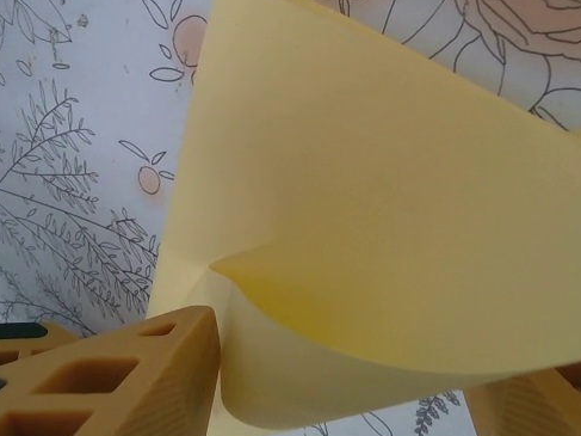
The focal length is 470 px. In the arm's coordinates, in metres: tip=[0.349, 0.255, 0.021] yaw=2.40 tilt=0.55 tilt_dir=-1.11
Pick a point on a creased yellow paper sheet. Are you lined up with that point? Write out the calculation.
Creased yellow paper sheet: pixel (420, 240)
Spot straight below the gripper: (344, 328)
Error right in the picture ~ 0.013 m
Error up in the picture ~ 0.020 m
Picture right, in the arm's axes = (cos(yaw), sin(yaw)) = (cos(2.40), sin(2.40)) = (-0.737, 0.675)
Picture up, in the arm's axes = (-sin(yaw), cos(yaw)) = (-0.675, -0.737)
Move = error right * picture right + error up * picture up = 0.013 * (-0.737, 0.675) + 0.020 * (-0.675, -0.737) = (-0.023, -0.006) m
New position = tip + move = (0.349, 0.255) + (-0.023, -0.006) = (0.326, 0.249) m
Distance to move = sqrt((-0.023)**2 + (-0.006)**2) = 0.024 m
Lined up (within 0.02 m)? 0.024 >= 0.02, so no
